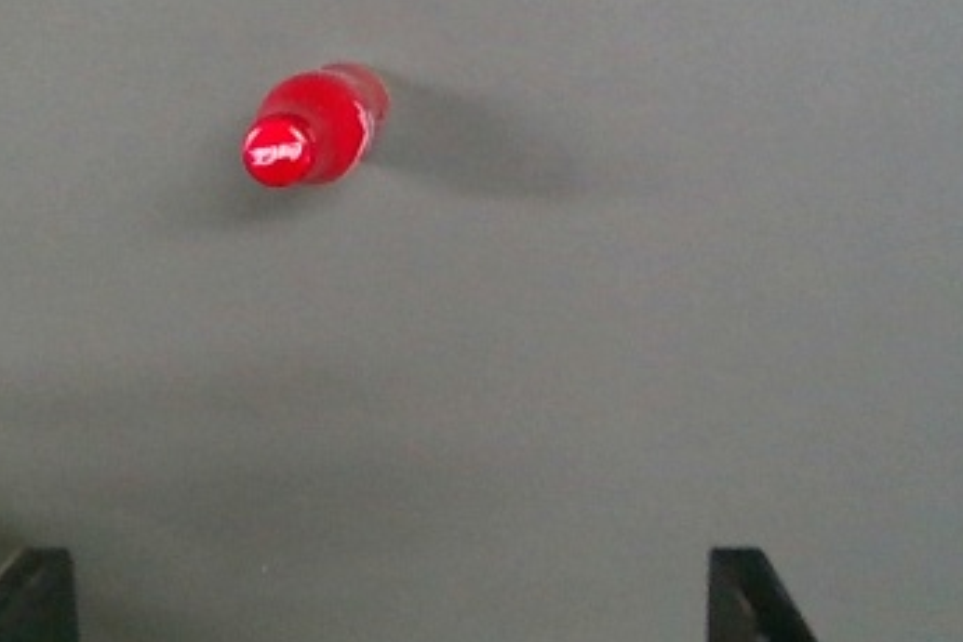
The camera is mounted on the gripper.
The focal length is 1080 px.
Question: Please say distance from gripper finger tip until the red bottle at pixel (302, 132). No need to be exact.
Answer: Around 29 cm

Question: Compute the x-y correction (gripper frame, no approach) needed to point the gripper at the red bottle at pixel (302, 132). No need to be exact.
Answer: Left by 5 cm, up by 4 cm

